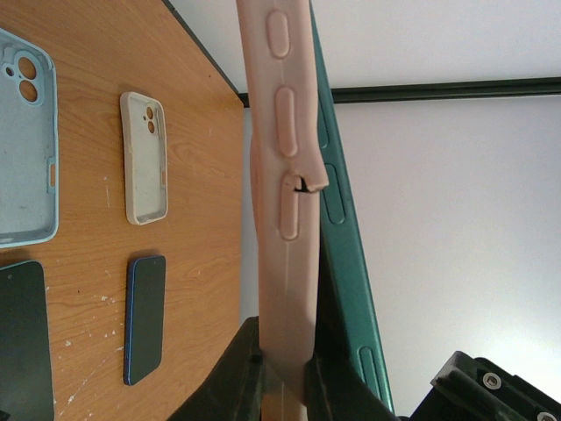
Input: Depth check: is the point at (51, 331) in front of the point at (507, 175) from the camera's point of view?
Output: Yes
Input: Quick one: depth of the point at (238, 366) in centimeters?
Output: Roughly 6.5 cm
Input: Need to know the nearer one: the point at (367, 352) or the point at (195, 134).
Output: The point at (367, 352)
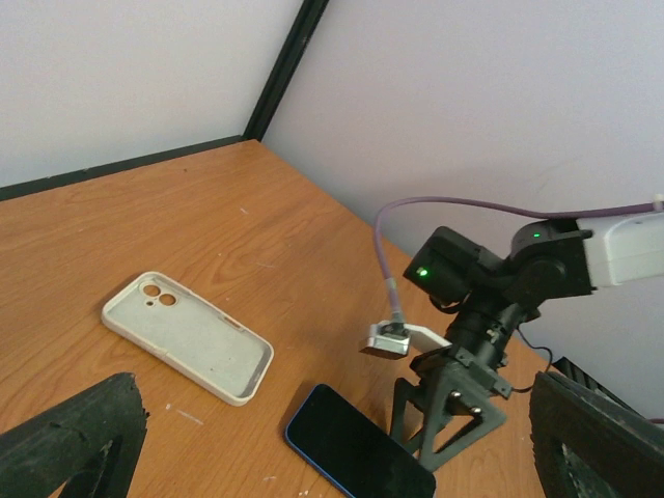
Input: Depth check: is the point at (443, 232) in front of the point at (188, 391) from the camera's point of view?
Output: No
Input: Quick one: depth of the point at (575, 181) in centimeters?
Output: Roughly 62.8 cm
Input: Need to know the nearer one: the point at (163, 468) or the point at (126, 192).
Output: The point at (163, 468)
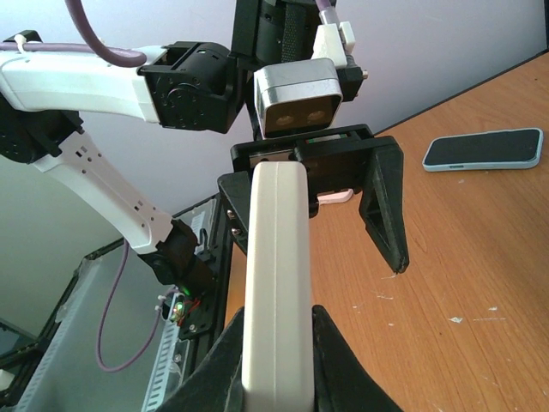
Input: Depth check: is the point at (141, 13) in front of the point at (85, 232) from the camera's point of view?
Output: Yes
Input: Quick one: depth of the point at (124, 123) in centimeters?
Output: Roughly 74.8 cm
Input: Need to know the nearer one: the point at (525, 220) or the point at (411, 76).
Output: The point at (525, 220)
